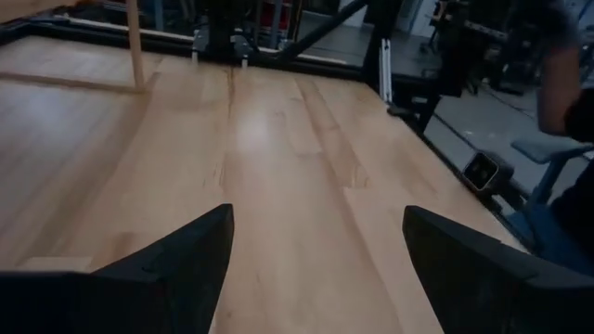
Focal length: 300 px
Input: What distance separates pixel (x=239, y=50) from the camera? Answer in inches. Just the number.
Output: 26.7
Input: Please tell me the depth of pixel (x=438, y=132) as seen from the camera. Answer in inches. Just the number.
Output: 119.7
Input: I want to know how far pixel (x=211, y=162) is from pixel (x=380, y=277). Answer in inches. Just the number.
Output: 8.8
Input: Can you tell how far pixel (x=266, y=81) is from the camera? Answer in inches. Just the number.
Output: 24.7
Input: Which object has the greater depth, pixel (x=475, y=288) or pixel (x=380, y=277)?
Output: pixel (x=380, y=277)
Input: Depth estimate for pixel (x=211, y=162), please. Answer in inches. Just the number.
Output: 14.0
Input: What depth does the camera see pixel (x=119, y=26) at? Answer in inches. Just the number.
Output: 27.1
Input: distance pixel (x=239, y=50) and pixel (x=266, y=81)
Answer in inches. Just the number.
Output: 4.7
